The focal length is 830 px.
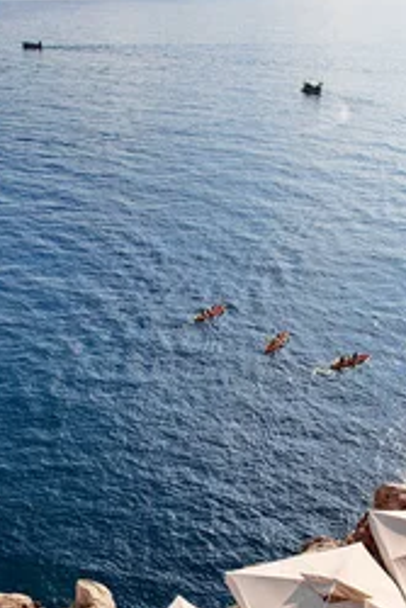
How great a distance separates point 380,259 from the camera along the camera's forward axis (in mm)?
63601

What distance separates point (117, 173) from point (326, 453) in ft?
160

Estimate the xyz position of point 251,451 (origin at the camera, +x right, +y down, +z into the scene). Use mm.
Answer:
(2391, 7189, 40021)

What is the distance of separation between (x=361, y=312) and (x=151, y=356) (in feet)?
48.7

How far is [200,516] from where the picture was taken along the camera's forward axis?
3530cm

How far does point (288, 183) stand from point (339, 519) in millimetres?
49565

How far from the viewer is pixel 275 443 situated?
4065 centimetres

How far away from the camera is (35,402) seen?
1709 inches

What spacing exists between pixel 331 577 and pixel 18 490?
2068 centimetres

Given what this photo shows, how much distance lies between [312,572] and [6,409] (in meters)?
26.3

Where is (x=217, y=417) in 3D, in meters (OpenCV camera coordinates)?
(0.76, 5.88, 42.73)

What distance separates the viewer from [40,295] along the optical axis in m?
55.8

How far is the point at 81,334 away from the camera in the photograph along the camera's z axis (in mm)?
50986

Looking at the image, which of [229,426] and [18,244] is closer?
[229,426]

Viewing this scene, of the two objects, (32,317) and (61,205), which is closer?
(32,317)

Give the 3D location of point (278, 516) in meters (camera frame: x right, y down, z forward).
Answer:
(3.33, 9.29, 35.43)

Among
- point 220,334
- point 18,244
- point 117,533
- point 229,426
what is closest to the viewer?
point 117,533

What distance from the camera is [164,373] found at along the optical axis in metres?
46.7

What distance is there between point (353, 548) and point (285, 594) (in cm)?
268

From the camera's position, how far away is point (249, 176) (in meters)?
82.9

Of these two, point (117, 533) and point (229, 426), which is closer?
point (117, 533)

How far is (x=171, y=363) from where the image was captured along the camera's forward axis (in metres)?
47.7

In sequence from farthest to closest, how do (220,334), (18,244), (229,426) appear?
(18,244) → (220,334) → (229,426)
